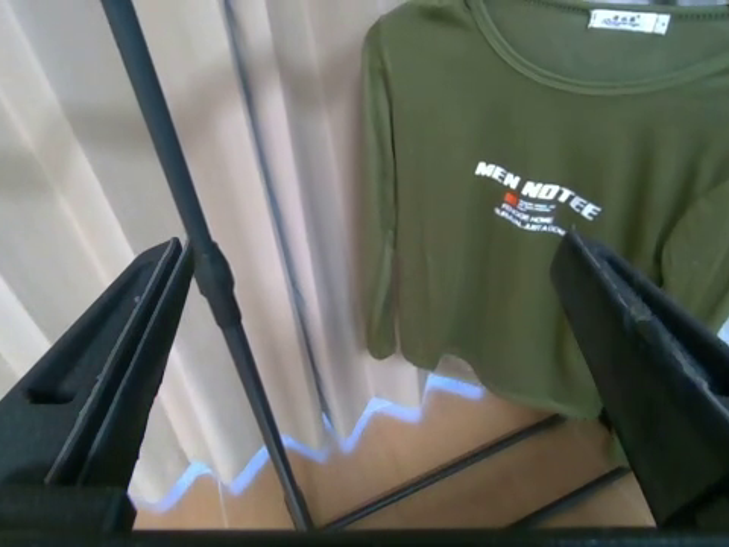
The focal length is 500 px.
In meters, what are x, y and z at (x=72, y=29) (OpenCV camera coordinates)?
(-0.290, -0.242, 0.464)

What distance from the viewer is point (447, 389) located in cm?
122.2

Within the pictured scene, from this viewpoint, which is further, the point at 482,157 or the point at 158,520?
the point at 158,520

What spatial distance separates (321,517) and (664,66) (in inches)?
38.24

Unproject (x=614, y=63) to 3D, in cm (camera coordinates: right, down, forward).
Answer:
(21.5, -18.2, 43.2)

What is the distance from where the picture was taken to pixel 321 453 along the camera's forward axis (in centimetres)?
109.2

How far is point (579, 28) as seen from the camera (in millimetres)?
432

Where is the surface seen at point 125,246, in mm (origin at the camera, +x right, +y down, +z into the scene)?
(-311, -35, 616)

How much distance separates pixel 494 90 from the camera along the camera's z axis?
47.6 centimetres

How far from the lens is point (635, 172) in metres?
0.476

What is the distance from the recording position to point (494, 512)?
3.353ft

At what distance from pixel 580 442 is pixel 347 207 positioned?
800 mm

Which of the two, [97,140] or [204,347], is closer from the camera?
[97,140]

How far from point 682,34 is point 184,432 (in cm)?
94.4

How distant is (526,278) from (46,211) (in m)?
0.600

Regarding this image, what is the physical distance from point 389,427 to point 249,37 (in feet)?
2.989

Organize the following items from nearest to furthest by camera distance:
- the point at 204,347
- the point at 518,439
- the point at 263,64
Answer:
the point at 263,64 → the point at 204,347 → the point at 518,439

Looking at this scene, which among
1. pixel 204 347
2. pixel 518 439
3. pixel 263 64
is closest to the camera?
pixel 263 64

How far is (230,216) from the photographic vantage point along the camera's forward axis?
647 millimetres

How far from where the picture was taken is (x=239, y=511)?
1.016 m

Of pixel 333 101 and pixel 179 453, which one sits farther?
pixel 179 453

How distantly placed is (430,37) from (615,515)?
1018 millimetres

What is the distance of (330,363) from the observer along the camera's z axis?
2.936 feet
